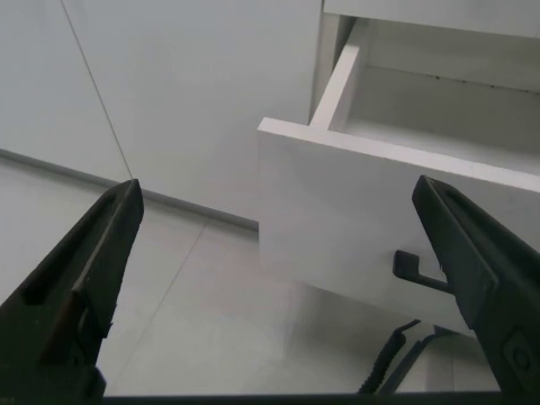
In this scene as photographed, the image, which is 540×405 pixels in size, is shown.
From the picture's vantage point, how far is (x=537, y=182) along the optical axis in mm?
260

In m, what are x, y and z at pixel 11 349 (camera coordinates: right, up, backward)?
(-0.049, -0.028, -0.066)

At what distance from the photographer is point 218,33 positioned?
1.674 ft

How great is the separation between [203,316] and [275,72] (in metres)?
0.537

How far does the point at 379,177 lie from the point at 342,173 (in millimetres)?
29

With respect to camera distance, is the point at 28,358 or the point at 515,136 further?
the point at 515,136

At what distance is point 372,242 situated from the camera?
0.353 meters

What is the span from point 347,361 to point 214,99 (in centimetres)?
57.1

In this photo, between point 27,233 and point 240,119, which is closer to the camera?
point 240,119

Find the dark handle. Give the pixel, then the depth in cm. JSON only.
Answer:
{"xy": [412, 270], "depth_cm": 34.3}

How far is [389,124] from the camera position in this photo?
1.820ft

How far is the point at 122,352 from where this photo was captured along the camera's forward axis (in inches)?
29.54

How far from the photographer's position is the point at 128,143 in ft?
2.488

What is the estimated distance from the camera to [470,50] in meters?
0.572

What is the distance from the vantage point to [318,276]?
425mm

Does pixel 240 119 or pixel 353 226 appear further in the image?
pixel 240 119

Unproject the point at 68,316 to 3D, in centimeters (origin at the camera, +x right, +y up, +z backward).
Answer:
(-4.3, -2.4, -7.5)

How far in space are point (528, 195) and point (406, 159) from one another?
84 millimetres
